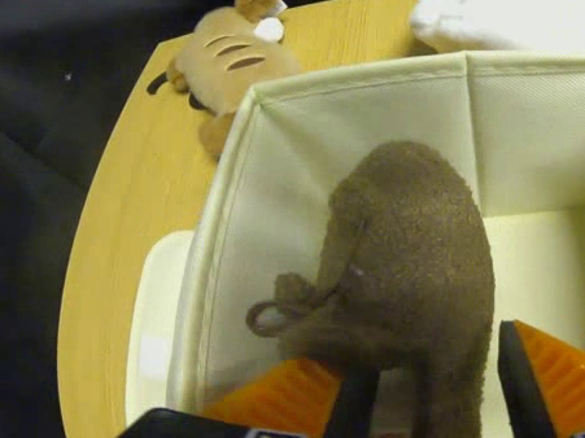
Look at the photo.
Report the depth value at the wooden table at <116, 195>. Report lengths in inches. Round it. Say it as you would aloud. -> eighteen inches
is the spot at <157, 366> further away than 8 inches from cam -> yes
Along the viewing direction, how far away is the spot at <178, 213>? Report lengths in inches. Round it. Say it as you would aloud. -> sixteen inches
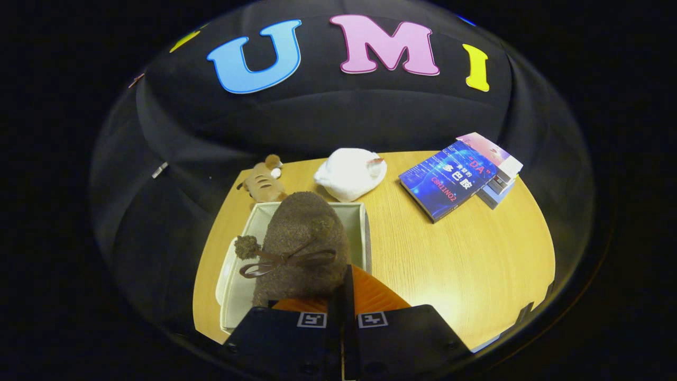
Report the depth value at the light wooden table at <465, 249>. Report lengths in inches. Round it. Say it as you would aloud. -> thirteen inches
is the open pale storage box at <254, 223> further away than 20 inches from cam -> no
Along the viewing direction, how far away is the spot at <355, 149>? Report lengths in inches. Round it. Say it as you would aloud. -> seventeen inches
